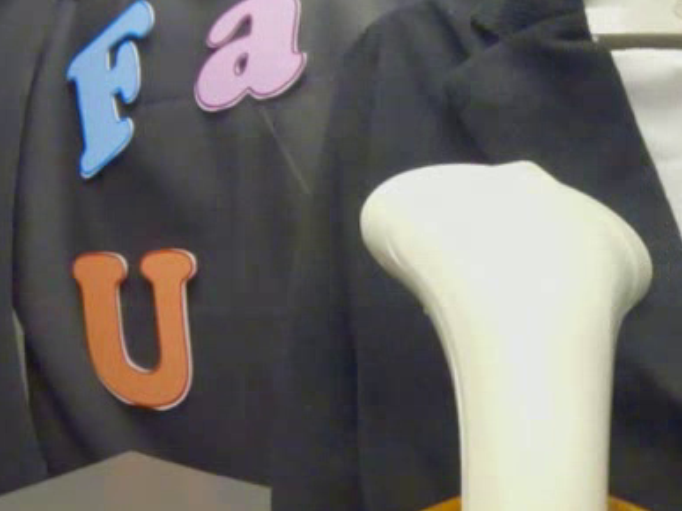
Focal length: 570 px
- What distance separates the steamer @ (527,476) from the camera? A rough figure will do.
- 99 mm.
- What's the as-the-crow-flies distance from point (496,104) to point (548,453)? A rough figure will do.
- 182 mm.
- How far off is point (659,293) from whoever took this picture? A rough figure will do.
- 192 mm.
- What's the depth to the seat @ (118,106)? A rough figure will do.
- Not in this picture.
